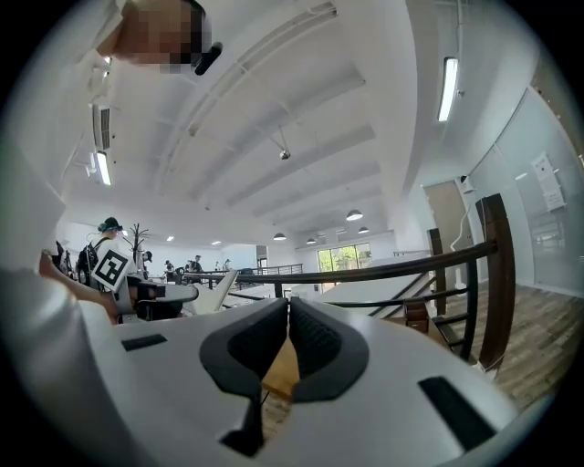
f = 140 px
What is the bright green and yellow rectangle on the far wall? It is a window with greenery showing outside.
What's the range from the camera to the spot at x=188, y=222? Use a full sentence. Seen from the camera, the spot at x=188, y=222 lies at a depth of 16.5 ft.
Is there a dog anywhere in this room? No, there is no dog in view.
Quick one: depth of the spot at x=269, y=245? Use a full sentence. The camera sees the spot at x=269, y=245 at a depth of 20.5 ft.
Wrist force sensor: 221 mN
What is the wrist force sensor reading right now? The wrist force sensor reads 221 mN.
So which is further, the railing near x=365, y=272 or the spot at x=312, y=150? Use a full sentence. Of the railing near x=365, y=272 and the spot at x=312, y=150, the one farther from the camera is the spot at x=312, y=150.
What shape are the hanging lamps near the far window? Round domes
